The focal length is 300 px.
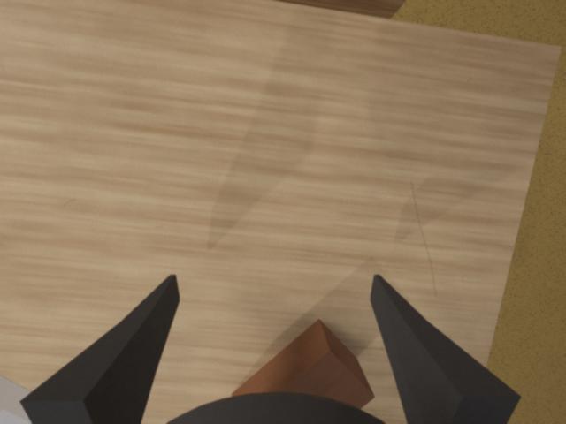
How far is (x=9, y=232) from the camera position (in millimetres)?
168

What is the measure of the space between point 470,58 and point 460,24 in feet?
2.876

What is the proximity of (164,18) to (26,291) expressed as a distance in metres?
0.169

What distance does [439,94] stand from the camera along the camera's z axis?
0.169 metres

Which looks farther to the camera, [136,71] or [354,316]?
[354,316]

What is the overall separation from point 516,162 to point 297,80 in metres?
0.135

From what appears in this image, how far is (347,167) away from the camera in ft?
0.567

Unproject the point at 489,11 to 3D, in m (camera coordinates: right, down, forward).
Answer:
(0.563, -0.548, 0.830)

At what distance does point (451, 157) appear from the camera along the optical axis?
0.175m

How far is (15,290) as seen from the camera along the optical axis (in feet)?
0.568

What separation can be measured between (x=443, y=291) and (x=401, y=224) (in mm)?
51

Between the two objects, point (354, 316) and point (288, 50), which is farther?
point (354, 316)

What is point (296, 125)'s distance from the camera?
16.8 centimetres

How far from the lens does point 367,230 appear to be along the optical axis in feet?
0.587

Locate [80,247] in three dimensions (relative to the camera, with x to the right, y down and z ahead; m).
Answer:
(-0.114, 0.020, 0.172)

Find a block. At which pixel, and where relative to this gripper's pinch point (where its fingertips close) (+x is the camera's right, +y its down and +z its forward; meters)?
(313, 369), offset (0.019, 0.041, -0.004)

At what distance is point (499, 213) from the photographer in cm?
18.2
